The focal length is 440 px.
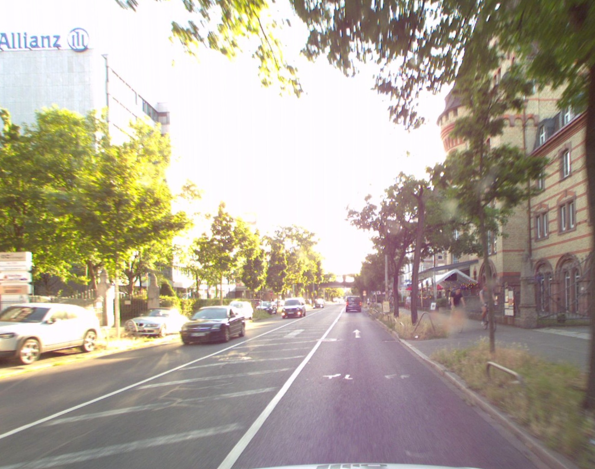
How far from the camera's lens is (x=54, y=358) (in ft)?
43.3

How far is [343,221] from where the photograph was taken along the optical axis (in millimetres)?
29495

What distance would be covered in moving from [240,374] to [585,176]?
22.5ft

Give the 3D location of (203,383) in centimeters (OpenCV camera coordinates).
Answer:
(-166, 265, 779)

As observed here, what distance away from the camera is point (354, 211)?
2762cm

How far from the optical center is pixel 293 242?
71466 millimetres

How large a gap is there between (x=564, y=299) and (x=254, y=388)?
24.6 meters

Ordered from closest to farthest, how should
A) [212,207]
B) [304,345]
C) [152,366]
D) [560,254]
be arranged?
[152,366] < [304,345] < [560,254] < [212,207]

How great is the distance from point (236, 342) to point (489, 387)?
37.9ft

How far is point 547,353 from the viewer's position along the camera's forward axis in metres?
9.30

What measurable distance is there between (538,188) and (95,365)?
468 inches

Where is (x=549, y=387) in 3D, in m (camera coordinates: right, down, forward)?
(3.25, 1.94, 5.12)

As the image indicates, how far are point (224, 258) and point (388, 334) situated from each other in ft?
49.1

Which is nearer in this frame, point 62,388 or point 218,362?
point 62,388

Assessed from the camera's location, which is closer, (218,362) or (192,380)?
(192,380)

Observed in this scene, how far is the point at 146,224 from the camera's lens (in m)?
20.0

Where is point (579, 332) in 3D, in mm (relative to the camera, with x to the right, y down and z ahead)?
(9531, 3196, 13548)

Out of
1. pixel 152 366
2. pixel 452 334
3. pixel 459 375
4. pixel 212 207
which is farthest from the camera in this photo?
pixel 212 207

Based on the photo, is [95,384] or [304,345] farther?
[304,345]

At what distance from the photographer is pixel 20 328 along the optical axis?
39.6 feet

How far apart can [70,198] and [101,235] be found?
1.63 m

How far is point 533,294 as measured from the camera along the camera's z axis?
52.5 feet

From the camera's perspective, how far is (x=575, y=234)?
23711 millimetres
